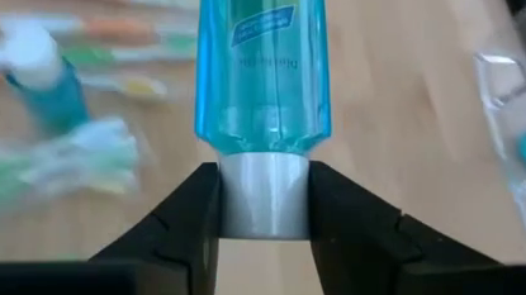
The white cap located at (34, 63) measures 2.3cm across.
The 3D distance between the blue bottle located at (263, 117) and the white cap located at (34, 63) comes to 12.6cm.
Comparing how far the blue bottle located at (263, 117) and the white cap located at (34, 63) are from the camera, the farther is the white cap.
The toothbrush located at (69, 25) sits 28.6cm from the camera.
